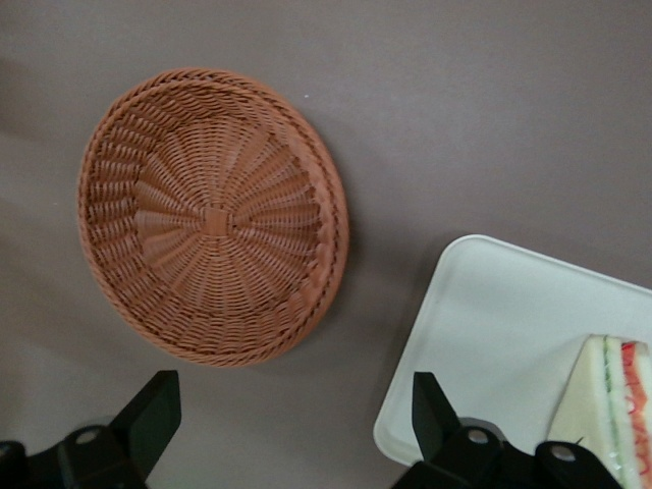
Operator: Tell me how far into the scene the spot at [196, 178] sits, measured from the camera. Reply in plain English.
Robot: The spot at [196, 178] sits 42.1 centimeters from the camera.
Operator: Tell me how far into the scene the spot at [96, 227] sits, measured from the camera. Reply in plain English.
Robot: The spot at [96, 227] sits 42.5 centimeters from the camera.
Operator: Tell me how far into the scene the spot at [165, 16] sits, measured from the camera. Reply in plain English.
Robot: The spot at [165, 16] sits 41.1 centimeters from the camera.
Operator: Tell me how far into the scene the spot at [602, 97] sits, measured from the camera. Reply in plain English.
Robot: The spot at [602, 97] sits 33.7 centimeters from the camera.
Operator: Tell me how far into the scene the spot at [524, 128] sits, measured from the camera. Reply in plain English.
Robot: The spot at [524, 128] sits 35.5 centimeters from the camera.
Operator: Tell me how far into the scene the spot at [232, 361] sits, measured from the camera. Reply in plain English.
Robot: The spot at [232, 361] sits 40.8 centimeters from the camera.
